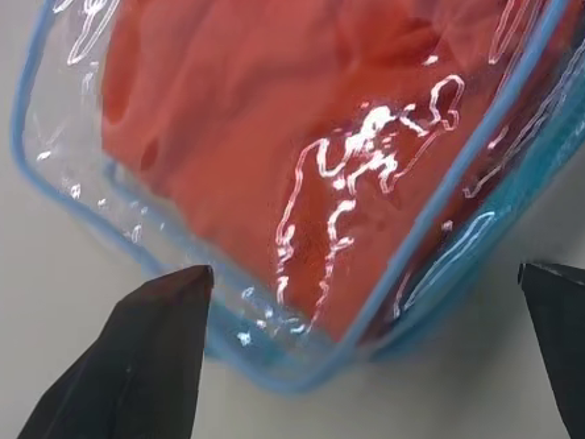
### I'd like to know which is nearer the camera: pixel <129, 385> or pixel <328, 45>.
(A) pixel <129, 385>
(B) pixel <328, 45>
A

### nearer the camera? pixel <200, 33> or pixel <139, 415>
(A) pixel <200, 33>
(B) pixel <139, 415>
B

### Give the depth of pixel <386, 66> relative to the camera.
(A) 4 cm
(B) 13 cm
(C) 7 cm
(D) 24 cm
B

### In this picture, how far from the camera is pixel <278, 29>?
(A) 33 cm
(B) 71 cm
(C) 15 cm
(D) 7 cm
C

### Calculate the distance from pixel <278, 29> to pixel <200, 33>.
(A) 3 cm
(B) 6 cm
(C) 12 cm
A

